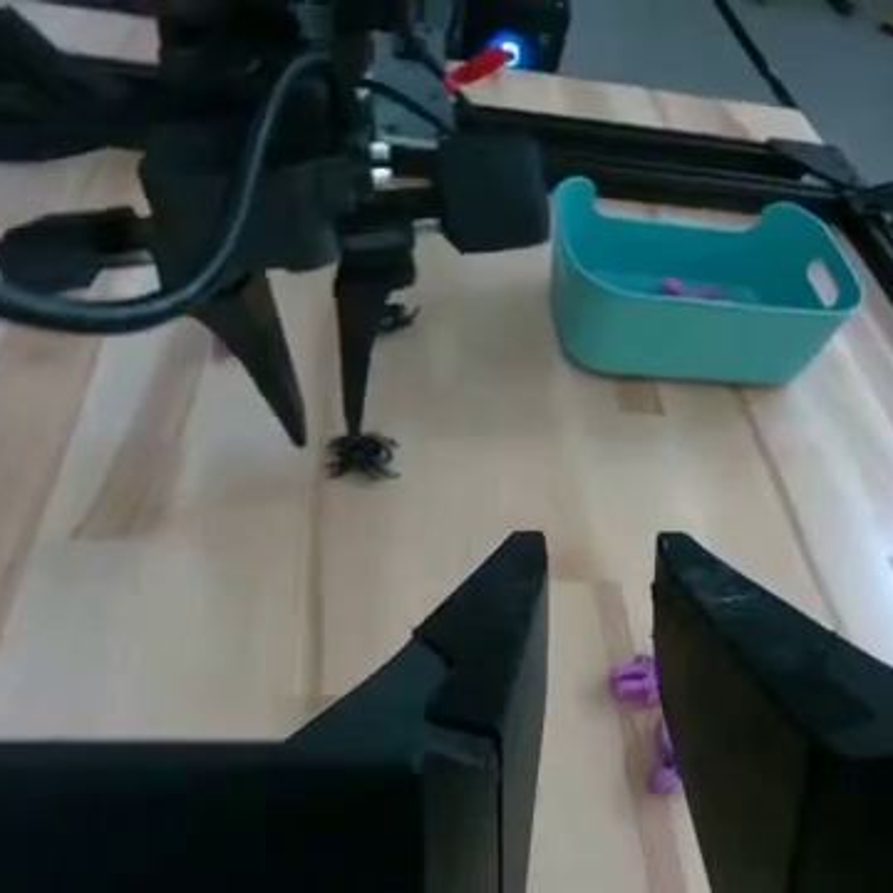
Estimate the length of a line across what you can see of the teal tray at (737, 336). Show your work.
True span: about 15.4 cm
Opposite edges: (555, 272), (855, 309)
Span in pixels = sqrt((855 - 555)^2 + (309 - 272)^2) = 302 px
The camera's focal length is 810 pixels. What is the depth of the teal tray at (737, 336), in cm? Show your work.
Distance from the camera = focal length * true span / span in pixels = 810 * 15.4 / 302 = 41.3 cm
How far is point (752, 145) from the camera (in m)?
0.60
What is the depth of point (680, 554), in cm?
9.7
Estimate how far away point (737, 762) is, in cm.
7.6
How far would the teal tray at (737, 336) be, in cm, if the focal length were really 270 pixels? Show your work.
Distance from the camera = focal length * true span / span in pixels = 270 * 15.4 / 302 = 13.8 cm
